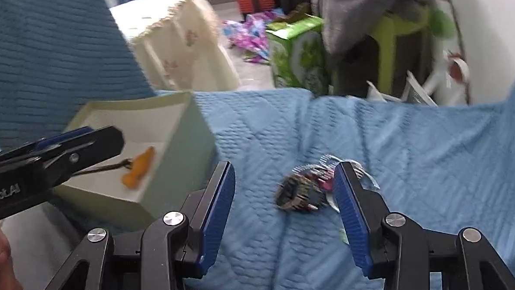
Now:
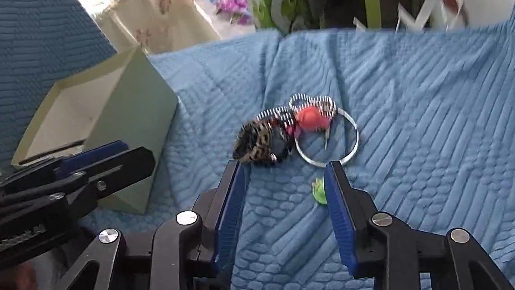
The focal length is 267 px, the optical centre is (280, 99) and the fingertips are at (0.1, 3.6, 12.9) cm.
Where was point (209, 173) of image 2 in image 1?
[250, 214]
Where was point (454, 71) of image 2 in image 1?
[456, 143]
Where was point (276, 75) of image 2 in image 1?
[310, 135]
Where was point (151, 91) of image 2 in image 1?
[198, 135]
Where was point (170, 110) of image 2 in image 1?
[208, 152]
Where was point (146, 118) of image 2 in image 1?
[192, 159]
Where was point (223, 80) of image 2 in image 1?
[260, 131]
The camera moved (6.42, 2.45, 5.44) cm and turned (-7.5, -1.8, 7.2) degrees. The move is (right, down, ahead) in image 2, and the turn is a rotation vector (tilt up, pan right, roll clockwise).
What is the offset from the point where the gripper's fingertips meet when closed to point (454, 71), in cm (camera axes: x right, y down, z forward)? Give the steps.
Match in image 1: (456, 143)
Lens distortion: too large to triangulate
Estimated depth ~ 27.6 cm
Right of the camera ~ 21.4 cm
Down from the camera ~ -3.5 cm
Offset = (right, down, depth) - fingertips = (21.4, -3.5, 27.6) - (0.1, 3.6, 12.9) = (21.3, -7.1, 14.7) cm
Between the fingers? no
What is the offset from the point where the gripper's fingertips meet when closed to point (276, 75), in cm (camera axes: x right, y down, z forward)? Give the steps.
Match in image 1: (310, 135)
Lens distortion: small
With the camera's turn undone = (310, 135) rotated by (7.5, 1.8, -7.2) degrees = (320, 95)
Parallax in x = 320 - 276 = 44 px
Pixels from centre = 320 - 280 = 40 px
Depth = (focal length * move right - pixels from centre * move ahead) / parallax = (267 * 6.42 - 40 * 5.44) / 44 = (1714.14 - 217.6) / 44 = 1496.54 / 44 = 34.0 cm
Right of the camera = (x - centre x) * depth / focal length = (276 - 280) * 34.0 / 267 = -0.5 cm
Down from the camera = (y - centre y) * depth / focal length = (75 - 99) * 34.0 / 267 = -3.1 cm
Offset = (right, down, depth) - fingertips = (-0.5, -3.1, 34.0) - (0.1, 3.6, 12.9) = (-0.6, -6.7, 21.1) cm
Between the fingers? no
